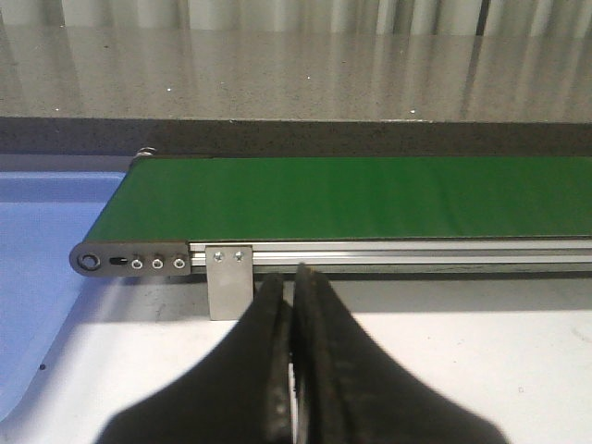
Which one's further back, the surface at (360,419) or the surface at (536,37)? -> surface at (536,37)
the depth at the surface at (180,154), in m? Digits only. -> 0.505
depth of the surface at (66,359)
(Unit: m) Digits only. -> 0.314
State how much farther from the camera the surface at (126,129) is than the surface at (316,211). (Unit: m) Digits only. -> 0.124
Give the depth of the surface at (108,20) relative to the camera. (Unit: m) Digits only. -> 1.048
